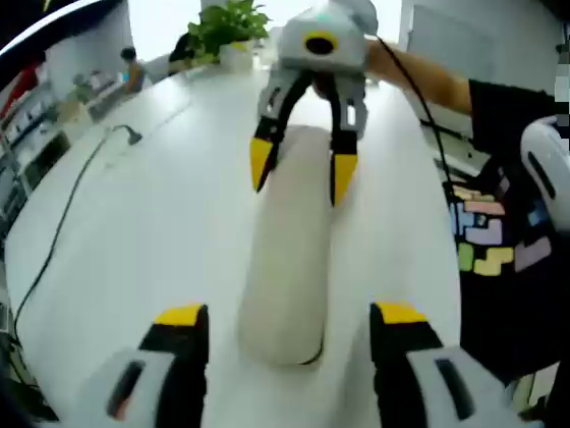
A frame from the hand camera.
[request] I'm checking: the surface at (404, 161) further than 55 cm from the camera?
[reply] nope
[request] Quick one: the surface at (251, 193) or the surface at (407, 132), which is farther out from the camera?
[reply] Of the surface at (407, 132) and the surface at (251, 193), the one farther from the camera is the surface at (407, 132).
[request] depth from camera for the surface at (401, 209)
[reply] In camera coordinates, the surface at (401, 209) has a depth of 21.0 cm.
